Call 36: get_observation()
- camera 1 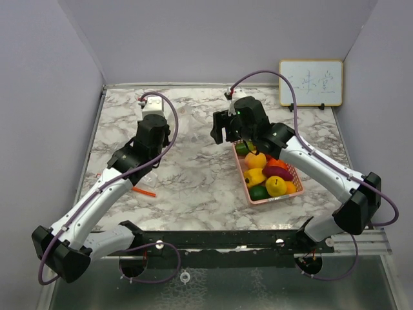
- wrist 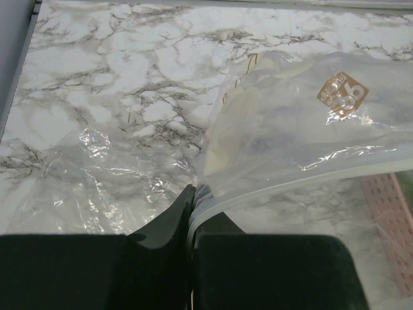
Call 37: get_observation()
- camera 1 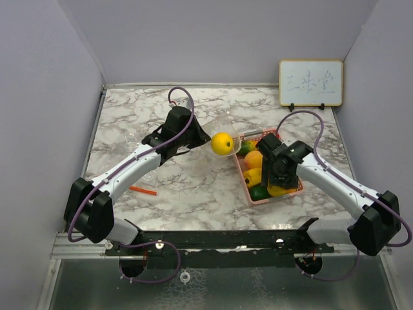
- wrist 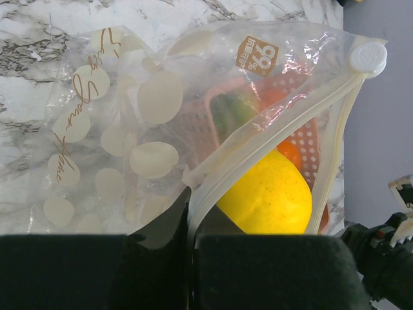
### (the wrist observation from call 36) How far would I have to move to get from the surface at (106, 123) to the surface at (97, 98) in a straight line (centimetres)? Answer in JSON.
{"result_cm": 5.3}

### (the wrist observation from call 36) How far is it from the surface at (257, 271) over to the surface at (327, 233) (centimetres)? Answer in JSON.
{"result_cm": 41.4}

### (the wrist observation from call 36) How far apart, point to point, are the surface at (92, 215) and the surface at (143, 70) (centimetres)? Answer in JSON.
{"result_cm": 27.3}

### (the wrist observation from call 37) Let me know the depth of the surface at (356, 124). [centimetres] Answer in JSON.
{"result_cm": 64.9}

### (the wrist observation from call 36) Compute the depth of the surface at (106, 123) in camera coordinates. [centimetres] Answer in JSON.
{"result_cm": 43.9}

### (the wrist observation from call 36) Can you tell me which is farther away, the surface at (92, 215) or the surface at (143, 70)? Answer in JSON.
{"result": "surface at (143, 70)"}

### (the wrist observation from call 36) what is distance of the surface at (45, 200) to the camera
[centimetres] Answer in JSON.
{"result_cm": 39.6}

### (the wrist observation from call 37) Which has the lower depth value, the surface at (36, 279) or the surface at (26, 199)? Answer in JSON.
{"result": "surface at (36, 279)"}

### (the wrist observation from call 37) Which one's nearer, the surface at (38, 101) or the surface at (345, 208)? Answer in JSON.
{"result": "surface at (38, 101)"}

